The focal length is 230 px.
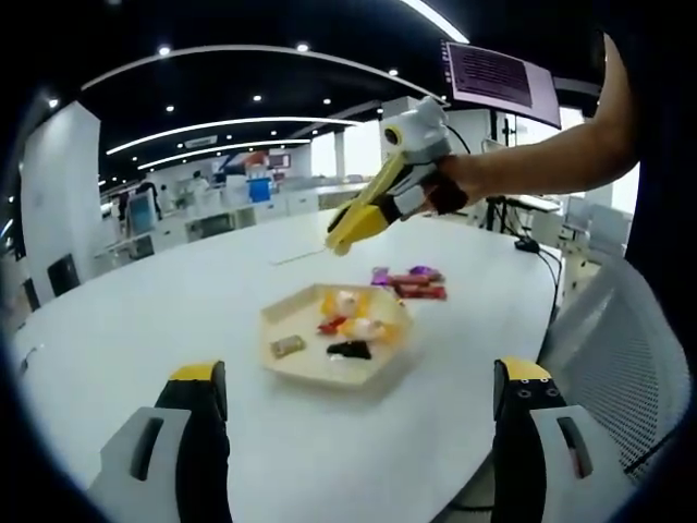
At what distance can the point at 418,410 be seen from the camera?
19.2 centimetres

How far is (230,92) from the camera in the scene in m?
2.754

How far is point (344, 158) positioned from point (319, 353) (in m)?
6.003

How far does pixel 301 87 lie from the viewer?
10.797 ft

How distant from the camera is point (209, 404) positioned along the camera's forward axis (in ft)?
0.200

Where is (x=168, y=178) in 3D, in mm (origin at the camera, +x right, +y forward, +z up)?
(-5410, 4540, 2484)

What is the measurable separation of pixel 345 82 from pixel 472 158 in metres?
4.442

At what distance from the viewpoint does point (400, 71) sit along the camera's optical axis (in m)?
2.771

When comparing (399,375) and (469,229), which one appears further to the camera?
(469,229)

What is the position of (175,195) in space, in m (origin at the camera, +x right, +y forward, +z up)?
(-4.803, 4.462, 1.838)

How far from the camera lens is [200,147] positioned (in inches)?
184.04

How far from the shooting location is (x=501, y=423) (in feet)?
0.190

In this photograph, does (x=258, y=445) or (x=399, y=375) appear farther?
(x=399, y=375)

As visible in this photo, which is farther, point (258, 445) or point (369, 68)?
point (369, 68)

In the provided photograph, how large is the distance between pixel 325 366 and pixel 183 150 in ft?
23.585

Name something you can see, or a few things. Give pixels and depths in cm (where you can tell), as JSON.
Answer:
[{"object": "grey mesh chair", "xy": [624, 360]}, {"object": "pale hexagonal tray", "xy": [308, 375], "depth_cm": 22.3}]

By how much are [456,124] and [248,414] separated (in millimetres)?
5628

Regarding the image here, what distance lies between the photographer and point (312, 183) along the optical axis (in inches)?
168.24
